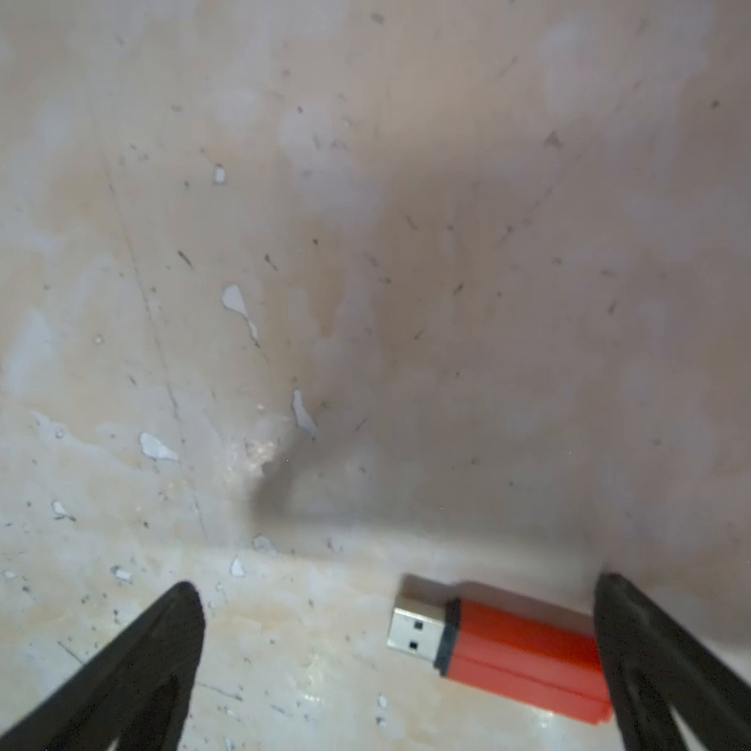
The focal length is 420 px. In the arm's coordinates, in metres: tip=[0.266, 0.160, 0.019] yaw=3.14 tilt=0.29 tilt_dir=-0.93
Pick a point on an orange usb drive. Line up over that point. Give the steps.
Orange usb drive: pixel (501, 653)
Going straight down, the gripper lands at: (409, 564)
Offset right in the image ~ 0.024 m
Offset up in the image ~ -0.015 m
Image right, in the arm's axes = (cos(yaw), sin(yaw)) = (cos(3.14), sin(3.14)) = (-1.000, 0.002)
Image up, in the arm's axes = (-sin(yaw), cos(yaw)) = (-0.002, -1.000)
Move = offset right * image right + offset up * image up = 0.024 * (-1.000, 0.002) + (-0.015) * (-0.002, -1.000) = (-0.024, 0.015) m
Goal = tip + move = (0.266, 0.160) + (-0.024, 0.015) = (0.242, 0.175) m
Distance to move = sqrt((-0.024)**2 + 0.015**2) = 0.028 m
Lined up before moving (within 0.02 m)? 0.028 >= 0.02, so no
